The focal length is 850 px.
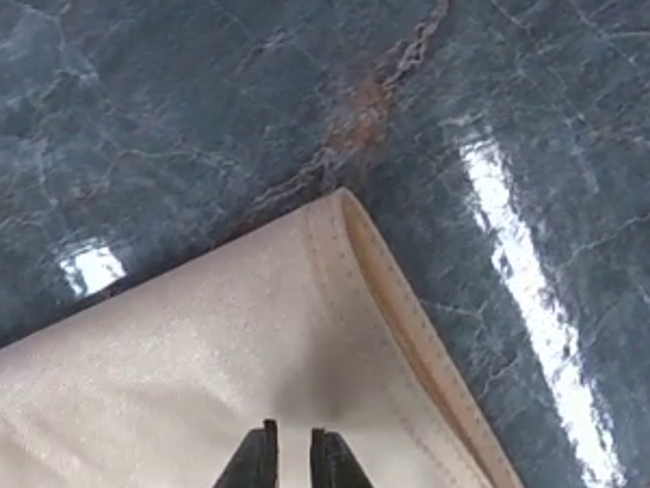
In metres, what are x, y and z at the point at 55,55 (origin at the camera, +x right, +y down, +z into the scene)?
(-0.051, -0.035, 0.163)

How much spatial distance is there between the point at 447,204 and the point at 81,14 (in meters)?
0.077

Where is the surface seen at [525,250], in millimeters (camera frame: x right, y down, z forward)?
(39, 2, 167)

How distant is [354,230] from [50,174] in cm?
6.1

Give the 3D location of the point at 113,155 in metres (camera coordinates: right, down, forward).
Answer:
(-0.041, -0.017, 0.166)

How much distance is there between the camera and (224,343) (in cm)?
17.2

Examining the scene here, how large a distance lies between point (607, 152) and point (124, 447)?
4.52 inches

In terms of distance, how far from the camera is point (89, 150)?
0.547 feet

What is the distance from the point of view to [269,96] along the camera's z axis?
16.3 cm

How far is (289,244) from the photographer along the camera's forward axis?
0.548 feet

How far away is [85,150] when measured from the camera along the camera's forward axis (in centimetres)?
16.7

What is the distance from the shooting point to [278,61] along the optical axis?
0.161 m

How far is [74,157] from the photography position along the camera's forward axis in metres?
0.167

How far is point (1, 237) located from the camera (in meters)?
0.171

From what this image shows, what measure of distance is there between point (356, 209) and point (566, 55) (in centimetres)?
4.7

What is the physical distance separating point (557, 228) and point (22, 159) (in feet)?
0.345

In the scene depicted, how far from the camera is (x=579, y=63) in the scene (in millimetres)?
159

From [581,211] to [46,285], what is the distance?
4.23 inches
